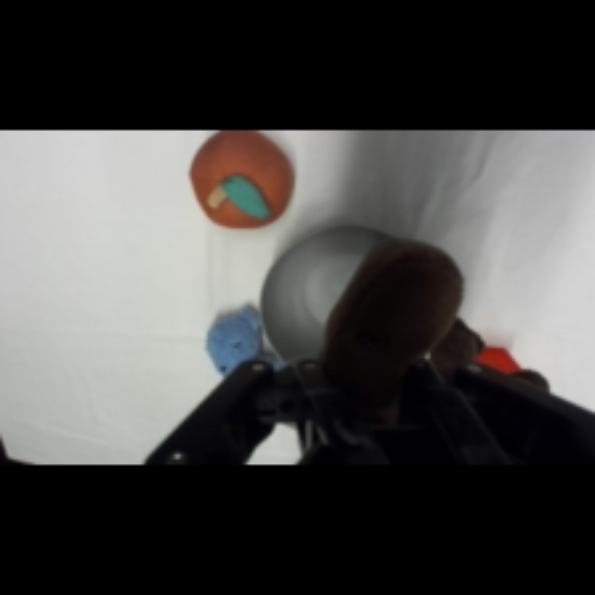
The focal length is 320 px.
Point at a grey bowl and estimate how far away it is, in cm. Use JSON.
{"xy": [304, 285], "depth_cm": 36.6}
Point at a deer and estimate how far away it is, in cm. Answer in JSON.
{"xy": [394, 317], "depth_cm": 10.6}
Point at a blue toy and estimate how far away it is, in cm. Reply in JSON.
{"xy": [235, 338], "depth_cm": 36.9}
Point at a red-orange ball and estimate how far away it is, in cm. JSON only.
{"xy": [240, 179], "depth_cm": 27.8}
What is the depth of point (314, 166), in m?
0.329
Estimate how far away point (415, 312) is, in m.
0.104
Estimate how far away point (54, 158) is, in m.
0.372
